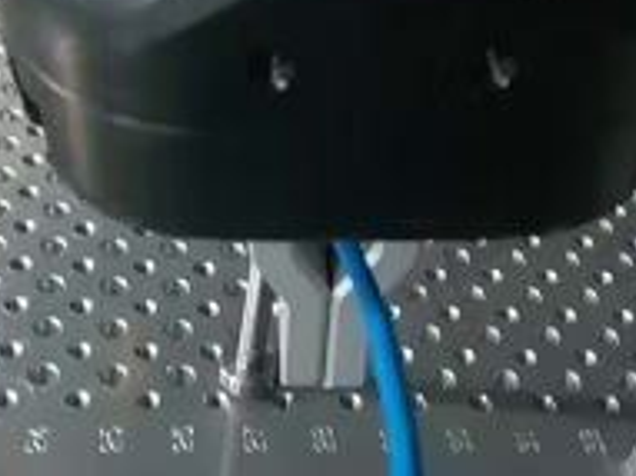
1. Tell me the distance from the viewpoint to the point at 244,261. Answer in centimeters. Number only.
34.1
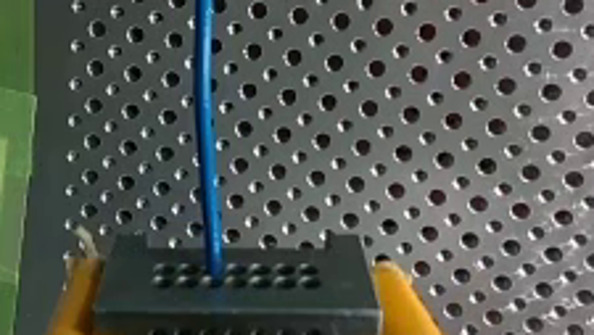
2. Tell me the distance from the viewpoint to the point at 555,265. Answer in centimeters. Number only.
41.0
